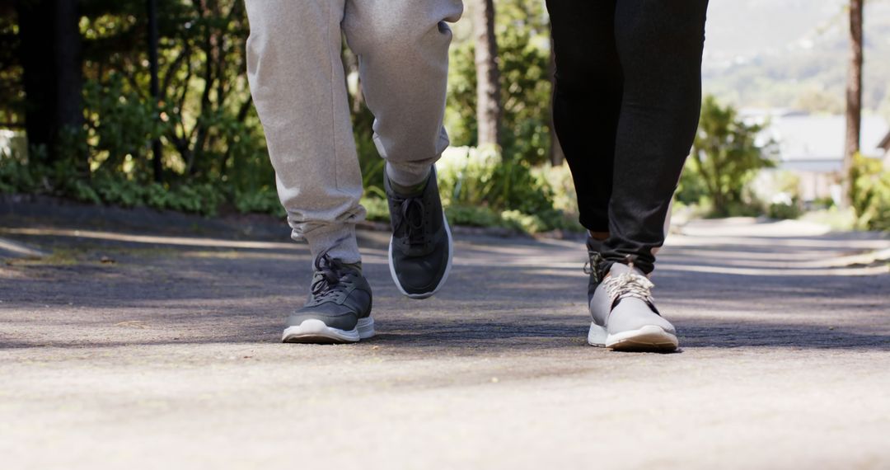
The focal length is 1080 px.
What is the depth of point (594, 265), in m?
2.941
